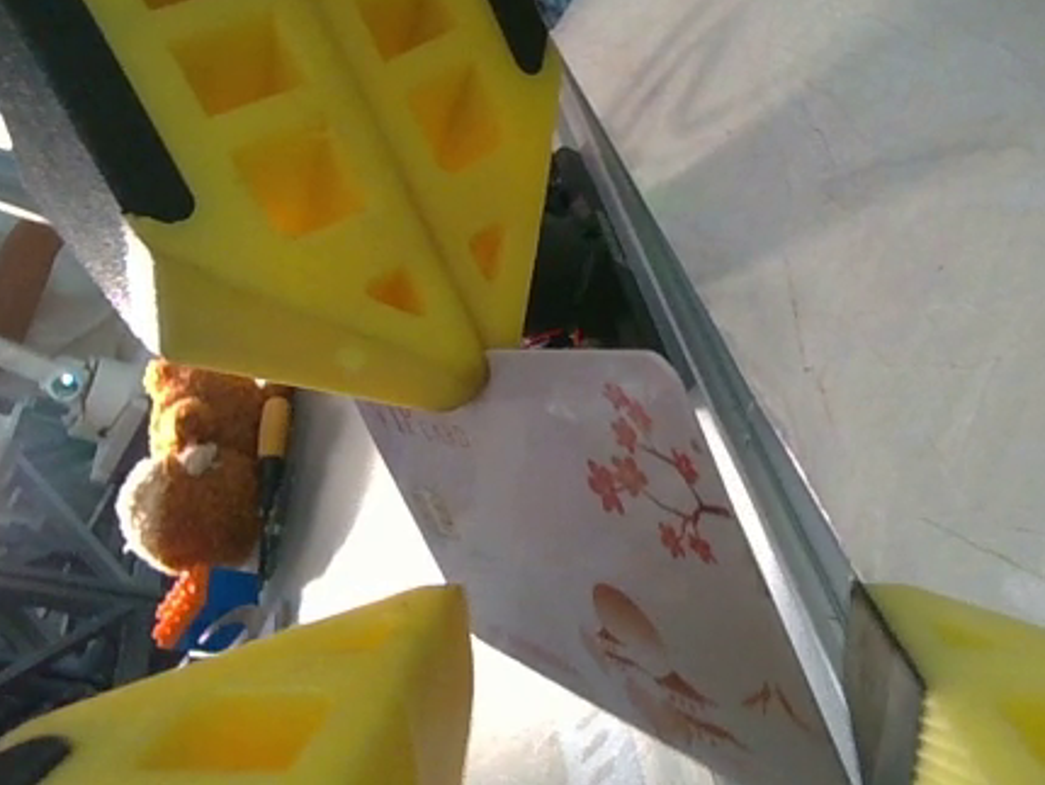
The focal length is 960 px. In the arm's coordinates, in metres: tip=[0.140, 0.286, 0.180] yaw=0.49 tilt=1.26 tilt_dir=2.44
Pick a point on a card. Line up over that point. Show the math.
Card: at (567, 494)
Going straight down, the gripper lands at: (664, 634)
Error right in the picture: about -0.006 m
Error up in the picture: about 0.014 m
Picture right, in the arm's axes = (cos(yaw), sin(yaw)) = (cos(0.49), sin(0.49)) = (0.882, 0.471)
Picture up, in the arm's axes = (-sin(yaw), cos(yaw)) = (-0.471, 0.882)
Move = error right * picture right + error up * picture up = -0.006 * (0.882, 0.471) + 0.014 * (-0.471, 0.882) = (-0.012, 0.010) m
Target = tip + move = (0.140, 0.286) + (-0.012, 0.010) = (0.128, 0.296) m
Distance to move = sqrt((-0.012)^2 + 0.010^2) = 0.016 m
Already lined up (within 0.02 m)? 0.016 < 0.02, so yes
